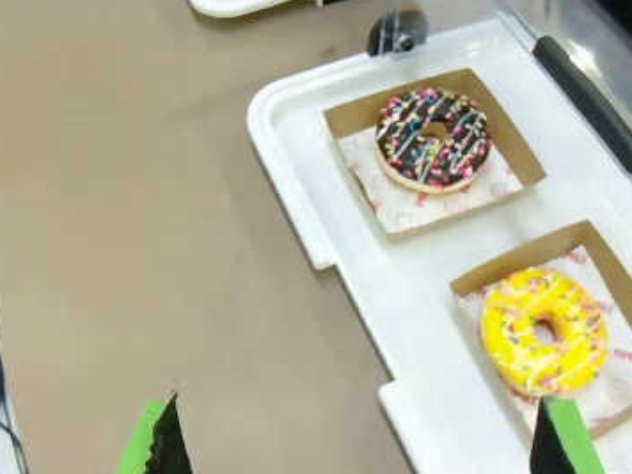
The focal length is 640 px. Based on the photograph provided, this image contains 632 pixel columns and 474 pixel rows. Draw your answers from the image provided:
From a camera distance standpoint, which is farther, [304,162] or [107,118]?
[107,118]

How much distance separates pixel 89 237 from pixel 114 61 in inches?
7.90

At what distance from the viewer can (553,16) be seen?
0.367 meters

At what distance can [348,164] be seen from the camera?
517 mm

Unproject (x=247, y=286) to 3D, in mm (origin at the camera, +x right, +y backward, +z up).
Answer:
(-52, -485, -38)

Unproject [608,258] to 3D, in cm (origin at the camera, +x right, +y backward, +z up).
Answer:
(22.0, -45.2, -1.6)

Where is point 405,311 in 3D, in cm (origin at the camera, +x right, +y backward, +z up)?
(6.4, -45.8, -5.4)

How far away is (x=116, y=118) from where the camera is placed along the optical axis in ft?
1.871

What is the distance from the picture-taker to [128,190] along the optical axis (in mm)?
529

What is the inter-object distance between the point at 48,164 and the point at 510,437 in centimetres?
44.7

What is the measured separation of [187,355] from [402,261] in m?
0.173

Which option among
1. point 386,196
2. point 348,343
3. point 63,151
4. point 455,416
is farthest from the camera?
point 63,151

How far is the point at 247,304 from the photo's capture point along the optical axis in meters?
0.477

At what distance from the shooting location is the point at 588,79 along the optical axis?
31.4cm

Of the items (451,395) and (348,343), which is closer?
(451,395)

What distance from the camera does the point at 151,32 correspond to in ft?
2.044

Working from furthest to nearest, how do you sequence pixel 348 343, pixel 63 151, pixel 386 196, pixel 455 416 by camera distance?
pixel 63 151, pixel 386 196, pixel 348 343, pixel 455 416

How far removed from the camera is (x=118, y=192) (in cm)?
53.0

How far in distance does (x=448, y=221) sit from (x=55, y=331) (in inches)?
12.30

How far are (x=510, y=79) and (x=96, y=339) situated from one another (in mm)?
425

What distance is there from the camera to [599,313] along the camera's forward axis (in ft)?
1.408

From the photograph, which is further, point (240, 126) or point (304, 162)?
point (240, 126)

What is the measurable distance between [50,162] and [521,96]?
16.96 inches
